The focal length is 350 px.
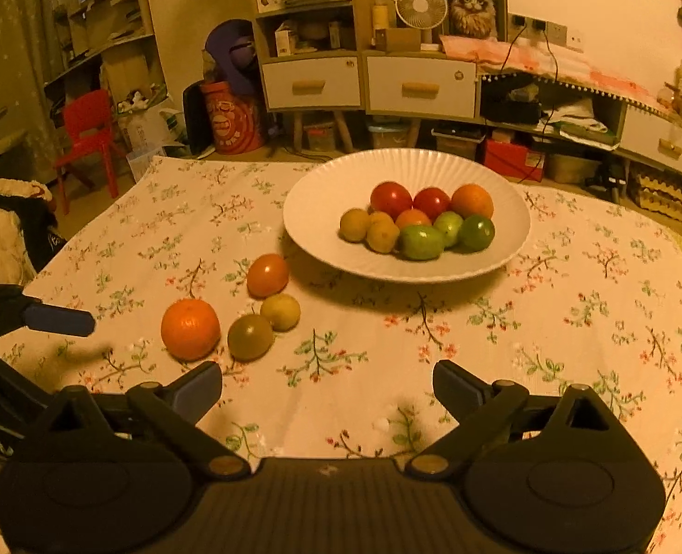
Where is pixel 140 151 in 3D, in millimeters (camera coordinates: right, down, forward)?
(-918, -585, 1320)

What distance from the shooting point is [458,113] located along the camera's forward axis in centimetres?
99.8

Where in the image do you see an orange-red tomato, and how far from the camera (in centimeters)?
[268, 275], 25.3 centimeters

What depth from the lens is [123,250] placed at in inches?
12.96

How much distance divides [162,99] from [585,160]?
185.9 centimetres

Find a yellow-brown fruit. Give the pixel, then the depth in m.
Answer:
[280,312], 0.227 m

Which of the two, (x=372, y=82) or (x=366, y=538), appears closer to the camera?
(x=366, y=538)

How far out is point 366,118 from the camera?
1.186m

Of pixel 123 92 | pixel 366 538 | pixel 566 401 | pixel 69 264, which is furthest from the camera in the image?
pixel 123 92

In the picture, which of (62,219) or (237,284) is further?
(62,219)

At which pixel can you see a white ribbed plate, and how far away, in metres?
(404, 166), 0.344 metres

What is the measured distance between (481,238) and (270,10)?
1203 millimetres

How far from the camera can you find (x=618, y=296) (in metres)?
0.221

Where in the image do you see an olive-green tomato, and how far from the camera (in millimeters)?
(250,337), 210 millimeters

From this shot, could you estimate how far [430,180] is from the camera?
0.334 m

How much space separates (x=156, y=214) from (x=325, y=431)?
34.5 centimetres

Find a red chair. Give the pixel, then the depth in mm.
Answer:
[81, 132], 1232 mm

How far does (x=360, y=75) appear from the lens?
1.011m

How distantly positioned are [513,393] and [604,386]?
14.9 cm

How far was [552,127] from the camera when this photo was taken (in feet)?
2.928

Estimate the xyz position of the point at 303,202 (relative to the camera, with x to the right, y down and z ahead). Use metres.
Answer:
(-0.033, -0.065, 0.296)

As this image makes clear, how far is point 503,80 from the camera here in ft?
2.838
